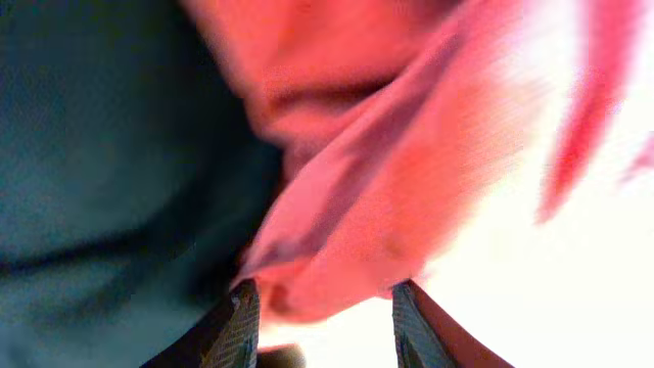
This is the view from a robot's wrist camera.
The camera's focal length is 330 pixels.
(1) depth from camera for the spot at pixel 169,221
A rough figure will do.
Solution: 4 inches
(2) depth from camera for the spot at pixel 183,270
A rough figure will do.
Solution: 5 inches
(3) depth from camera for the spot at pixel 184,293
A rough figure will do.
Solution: 5 inches
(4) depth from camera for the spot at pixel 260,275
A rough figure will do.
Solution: 4 inches
